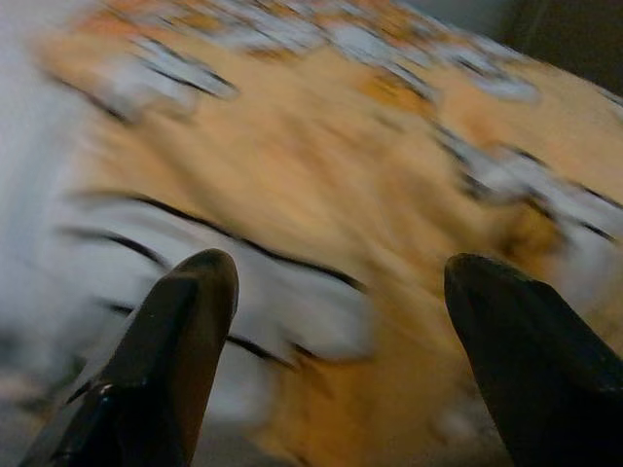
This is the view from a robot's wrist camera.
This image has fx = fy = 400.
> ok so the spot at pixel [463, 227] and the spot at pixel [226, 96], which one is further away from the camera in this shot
The spot at pixel [226, 96], by depth.
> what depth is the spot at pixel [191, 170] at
0.271 m, roughly.
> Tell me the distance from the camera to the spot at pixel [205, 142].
The spot at pixel [205, 142] sits about 0.283 m away.
